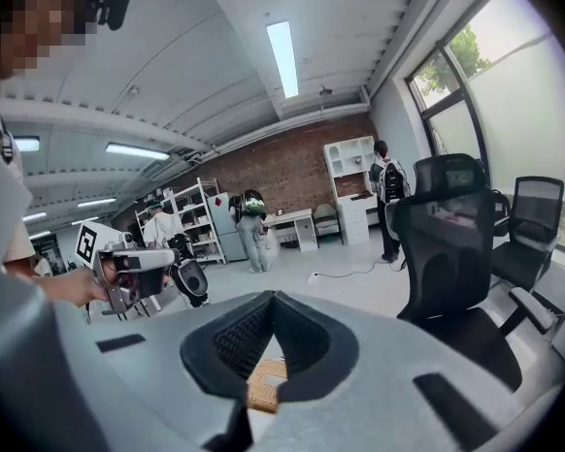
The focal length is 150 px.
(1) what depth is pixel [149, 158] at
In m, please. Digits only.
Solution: 2.33
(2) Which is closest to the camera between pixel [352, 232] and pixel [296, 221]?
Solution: pixel [352, 232]
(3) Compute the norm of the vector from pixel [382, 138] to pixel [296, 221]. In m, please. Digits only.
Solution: 2.46
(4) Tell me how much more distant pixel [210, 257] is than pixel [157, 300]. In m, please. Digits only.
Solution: 1.28
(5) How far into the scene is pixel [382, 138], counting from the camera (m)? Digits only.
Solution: 2.37
